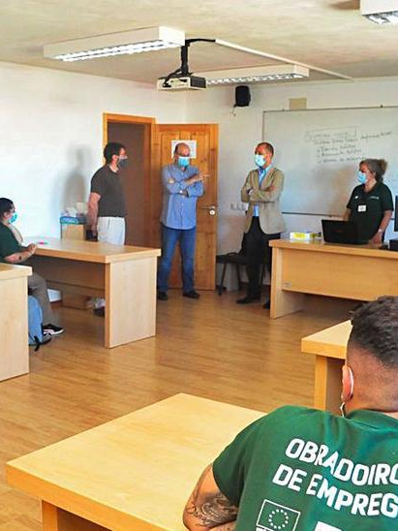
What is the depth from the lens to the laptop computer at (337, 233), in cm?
663.3
